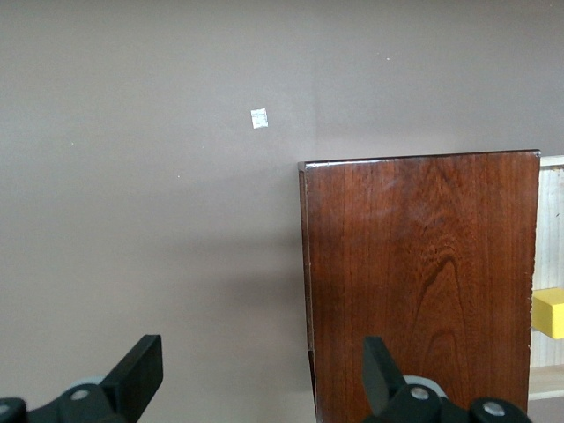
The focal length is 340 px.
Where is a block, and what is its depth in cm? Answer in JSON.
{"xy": [548, 312], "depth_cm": 44.7}
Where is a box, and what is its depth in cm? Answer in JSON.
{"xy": [423, 274], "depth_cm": 38.4}
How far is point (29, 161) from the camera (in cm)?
56.5
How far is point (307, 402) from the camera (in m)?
0.635
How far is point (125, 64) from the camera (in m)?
0.544
